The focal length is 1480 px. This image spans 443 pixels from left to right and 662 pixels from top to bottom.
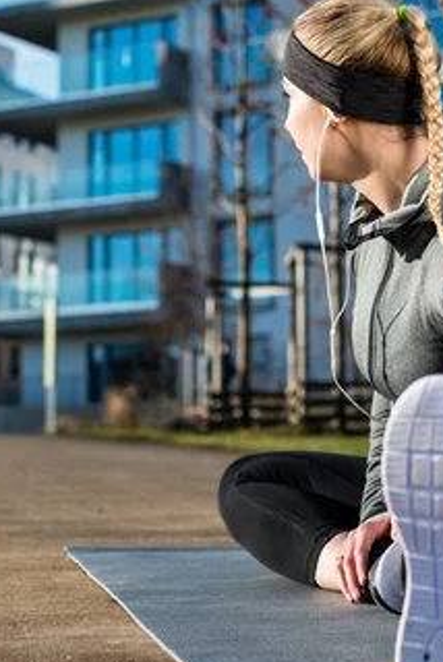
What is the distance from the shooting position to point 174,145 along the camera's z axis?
35325mm

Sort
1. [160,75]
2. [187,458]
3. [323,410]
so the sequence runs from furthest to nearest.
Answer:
[160,75]
[323,410]
[187,458]

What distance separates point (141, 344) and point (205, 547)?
31090mm

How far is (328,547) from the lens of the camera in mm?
2946

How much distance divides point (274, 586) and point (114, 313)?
30.8 m

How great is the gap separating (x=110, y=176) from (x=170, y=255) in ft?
8.97

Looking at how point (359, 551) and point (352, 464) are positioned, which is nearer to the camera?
point (359, 551)

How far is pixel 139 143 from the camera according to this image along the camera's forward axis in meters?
36.1

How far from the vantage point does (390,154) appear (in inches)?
101

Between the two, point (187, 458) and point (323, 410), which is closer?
point (187, 458)

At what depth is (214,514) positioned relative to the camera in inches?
227

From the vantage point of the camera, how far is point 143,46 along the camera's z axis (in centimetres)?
3487

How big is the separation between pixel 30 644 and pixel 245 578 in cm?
95

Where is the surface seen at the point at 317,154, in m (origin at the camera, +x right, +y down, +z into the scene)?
(0.17, -0.31, 2.57)

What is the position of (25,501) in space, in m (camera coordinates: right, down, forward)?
(-0.83, 0.72, 6.40)

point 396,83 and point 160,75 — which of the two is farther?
point 160,75

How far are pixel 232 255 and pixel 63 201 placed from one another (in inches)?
199

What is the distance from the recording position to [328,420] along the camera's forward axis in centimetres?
1761

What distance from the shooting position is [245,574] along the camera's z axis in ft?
11.4

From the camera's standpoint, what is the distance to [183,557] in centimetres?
393

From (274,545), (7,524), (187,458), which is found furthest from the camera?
(187,458)

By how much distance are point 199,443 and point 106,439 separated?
11.7 feet

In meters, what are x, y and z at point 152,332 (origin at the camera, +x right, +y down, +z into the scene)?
(-1.56, 0.02, 33.67)
